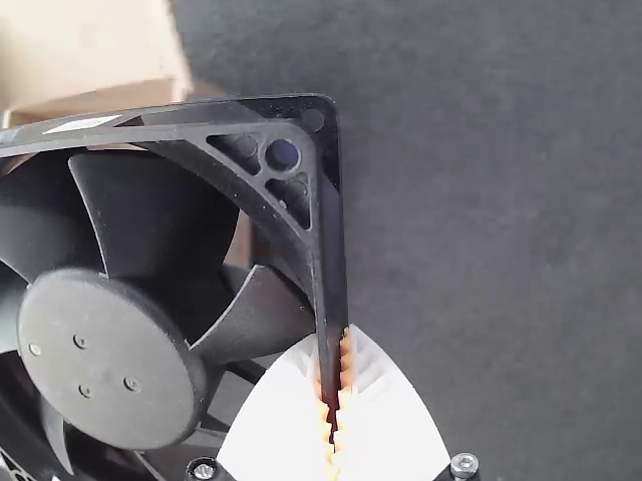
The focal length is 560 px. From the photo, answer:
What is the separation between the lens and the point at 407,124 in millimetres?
331

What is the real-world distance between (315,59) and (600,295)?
237 millimetres

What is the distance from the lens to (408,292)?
33.2 cm

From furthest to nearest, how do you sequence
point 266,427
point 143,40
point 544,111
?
point 544,111, point 143,40, point 266,427

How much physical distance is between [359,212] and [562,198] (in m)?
0.13

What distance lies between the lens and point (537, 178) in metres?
0.31

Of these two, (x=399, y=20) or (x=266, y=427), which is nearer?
(x=266, y=427)

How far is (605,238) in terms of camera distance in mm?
291

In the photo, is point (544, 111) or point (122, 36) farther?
point (544, 111)

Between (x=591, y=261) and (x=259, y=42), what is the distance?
265 millimetres

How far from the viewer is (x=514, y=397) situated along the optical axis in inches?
12.18

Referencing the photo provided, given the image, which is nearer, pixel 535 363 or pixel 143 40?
pixel 143 40

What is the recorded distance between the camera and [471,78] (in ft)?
1.04

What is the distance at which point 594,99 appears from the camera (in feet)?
0.95

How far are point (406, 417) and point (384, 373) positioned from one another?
0.01 metres

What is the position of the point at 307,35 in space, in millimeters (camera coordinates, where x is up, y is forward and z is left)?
(148, 351, 14)

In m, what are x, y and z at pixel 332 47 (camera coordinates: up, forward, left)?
(0.136, 0.346, -0.003)

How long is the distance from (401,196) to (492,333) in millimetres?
99

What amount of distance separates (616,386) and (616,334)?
3.3cm

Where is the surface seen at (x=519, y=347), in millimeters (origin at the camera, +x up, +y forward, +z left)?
(-57, 309, -114)

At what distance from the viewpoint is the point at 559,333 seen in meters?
0.30

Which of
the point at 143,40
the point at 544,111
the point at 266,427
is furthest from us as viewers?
the point at 544,111

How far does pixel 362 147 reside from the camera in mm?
340
